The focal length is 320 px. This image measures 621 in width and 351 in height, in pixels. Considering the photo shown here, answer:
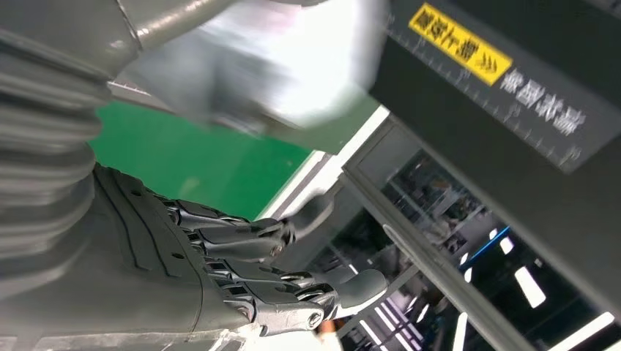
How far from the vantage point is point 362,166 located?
10.878ft

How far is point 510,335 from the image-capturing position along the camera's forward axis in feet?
8.56

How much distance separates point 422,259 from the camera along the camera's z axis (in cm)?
299.8

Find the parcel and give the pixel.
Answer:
[278,66]
